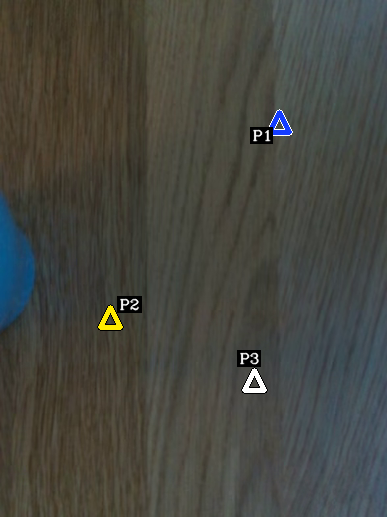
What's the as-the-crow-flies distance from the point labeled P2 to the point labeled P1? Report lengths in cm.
10.0 centimeters
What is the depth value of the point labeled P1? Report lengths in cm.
18.8 centimeters
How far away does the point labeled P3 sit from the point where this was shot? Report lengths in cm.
18.2 centimeters
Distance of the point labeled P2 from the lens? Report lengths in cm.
18.3 centimeters
